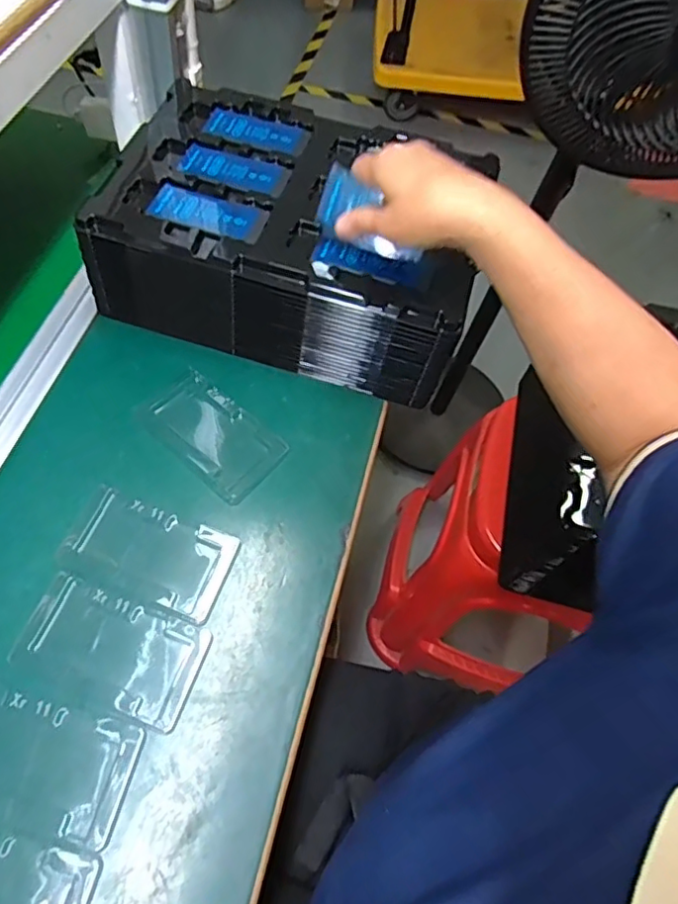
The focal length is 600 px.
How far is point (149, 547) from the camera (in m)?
0.469
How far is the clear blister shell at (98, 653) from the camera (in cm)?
43.5
